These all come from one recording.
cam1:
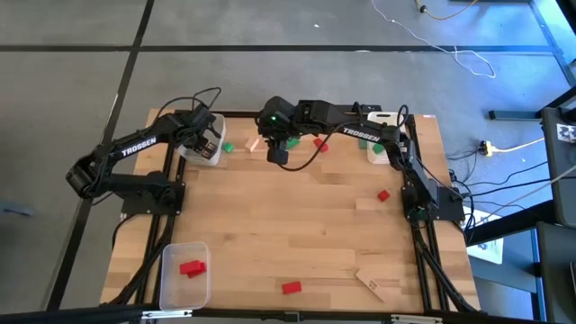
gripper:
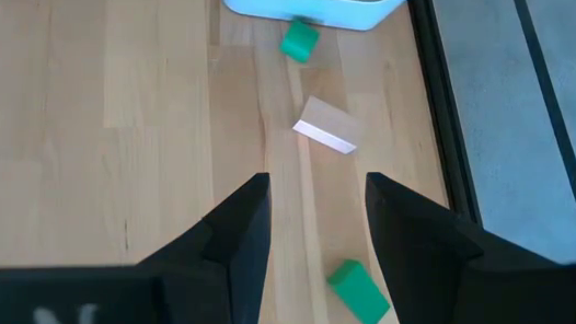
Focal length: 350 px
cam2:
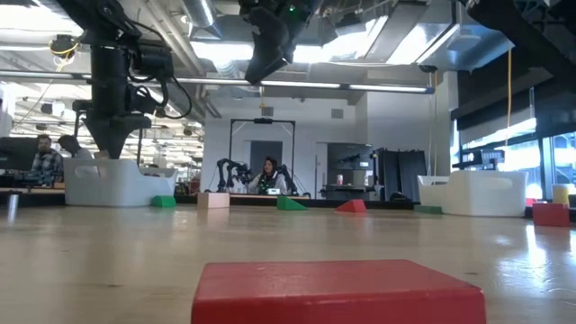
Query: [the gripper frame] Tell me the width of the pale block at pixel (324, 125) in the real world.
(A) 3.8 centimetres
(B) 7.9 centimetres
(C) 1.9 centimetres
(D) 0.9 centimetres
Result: (A)
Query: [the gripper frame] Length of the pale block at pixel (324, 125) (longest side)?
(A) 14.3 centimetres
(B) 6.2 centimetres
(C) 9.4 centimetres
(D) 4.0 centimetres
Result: (B)
